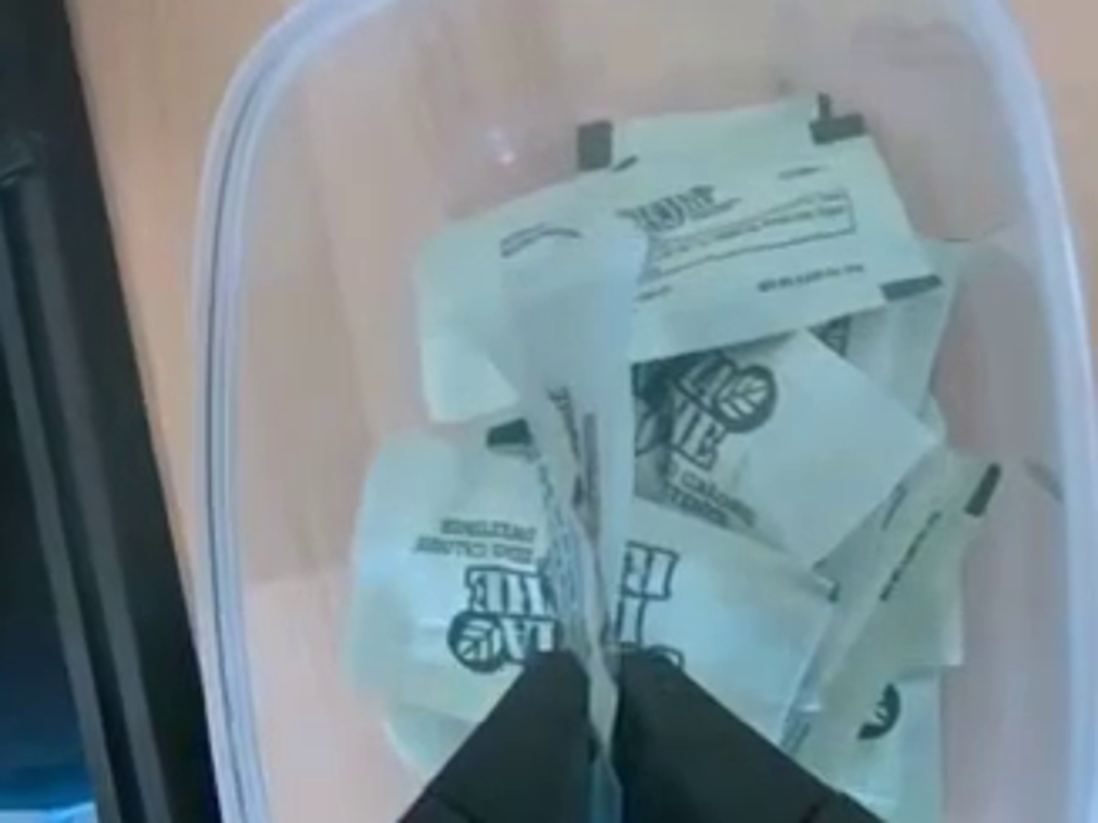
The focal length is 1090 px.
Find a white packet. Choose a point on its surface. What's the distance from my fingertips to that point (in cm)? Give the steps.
Where the fingertips would meet: pixel (605, 708), depth ~ 10.9 cm
White packet: pixel (780, 441), depth ~ 12.9 cm
Forward = object depth - fingertip depth = 12.9 - 10.9 = 2.0 cm
Right of the fingertips ~ 2.3 cm
Down from the fingertips ~ -2.8 cm
Straight-line distance = sqrt(forward**2 + right**2 + down**2) = sqrt(2.0**2 + 2.3**2 + (-2.8)**2) = 4.1 cm
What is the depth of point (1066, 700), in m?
0.137
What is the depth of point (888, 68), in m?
0.140
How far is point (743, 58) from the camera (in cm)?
14.8
